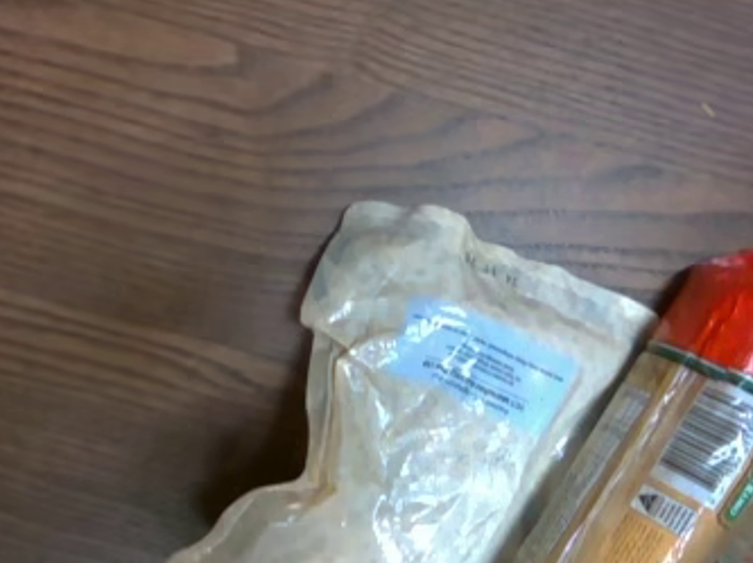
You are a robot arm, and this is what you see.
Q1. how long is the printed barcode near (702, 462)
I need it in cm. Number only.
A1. 4.2

